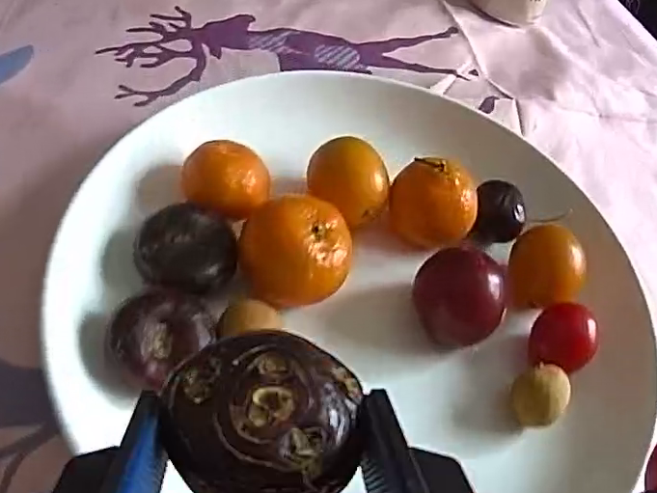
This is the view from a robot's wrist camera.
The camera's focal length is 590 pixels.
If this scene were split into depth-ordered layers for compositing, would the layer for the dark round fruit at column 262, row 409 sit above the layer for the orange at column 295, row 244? yes
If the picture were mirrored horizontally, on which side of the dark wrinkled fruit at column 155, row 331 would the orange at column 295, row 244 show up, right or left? left
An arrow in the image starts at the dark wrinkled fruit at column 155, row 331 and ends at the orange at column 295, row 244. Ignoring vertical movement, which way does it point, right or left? right
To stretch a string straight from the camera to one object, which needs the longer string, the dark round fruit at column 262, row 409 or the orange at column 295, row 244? the orange
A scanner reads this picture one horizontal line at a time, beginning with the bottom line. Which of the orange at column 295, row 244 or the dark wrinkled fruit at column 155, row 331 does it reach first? the dark wrinkled fruit
